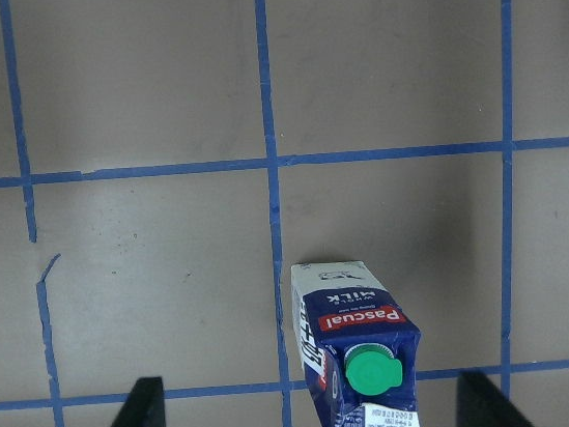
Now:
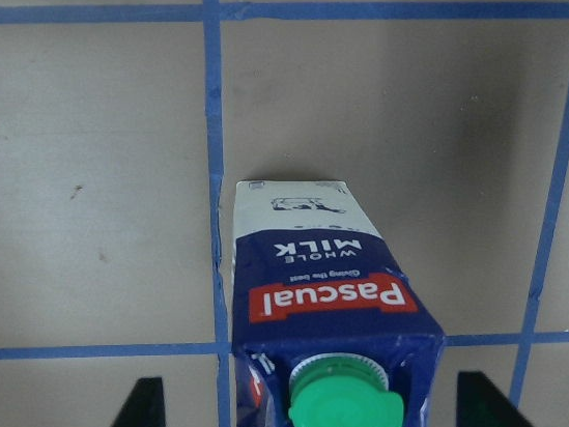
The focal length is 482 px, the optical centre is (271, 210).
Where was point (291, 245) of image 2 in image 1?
[336, 296]
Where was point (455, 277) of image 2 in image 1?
[446, 324]
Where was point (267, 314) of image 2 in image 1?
[330, 327]
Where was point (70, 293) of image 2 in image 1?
[179, 349]
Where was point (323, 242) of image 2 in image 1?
[354, 293]
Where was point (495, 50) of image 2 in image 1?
[451, 172]
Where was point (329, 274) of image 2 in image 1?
[359, 307]
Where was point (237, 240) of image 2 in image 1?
[304, 297]
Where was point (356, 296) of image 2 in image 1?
[374, 317]
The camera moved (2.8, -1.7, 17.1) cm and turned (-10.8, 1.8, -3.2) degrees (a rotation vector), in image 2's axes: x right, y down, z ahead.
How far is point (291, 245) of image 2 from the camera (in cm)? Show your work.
Same point in image 1: (336, 296)
Lens distortion: small
Corrected for the turn = (336, 296) rotated by (10.8, -1.8, 3.2) degrees = (317, 207)
Parallax in y = 207 - 245 = -38 px
Pixels from centre = 207 - 210 = -3 px
Depth = (focal length · move down - pixels from centre · move ahead) / parallax = (482 · (-1.7) - (-3) · 17.1) / (-38) = (-819.4 - (-51.3)) / (-38) = -768.1 / (-38) = 20.2 cm
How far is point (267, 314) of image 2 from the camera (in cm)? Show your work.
Same point in image 1: (330, 327)
Lens distortion: small
Corrected for the turn = (330, 327) rotated by (10.8, -1.8, 3.2) degrees = (309, 236)
Parallax in y = 236 - 314 = -78 px
Pixels from centre = 236 - 210 = 26 px
Depth = (focal length · move down - pixels from centre · move ahead) / parallax = (482 · (-1.7) - 26 · 17.1) / (-78) = (-819.4 - 444.6) / (-78) = -1264 / (-78) = 16.2 cm
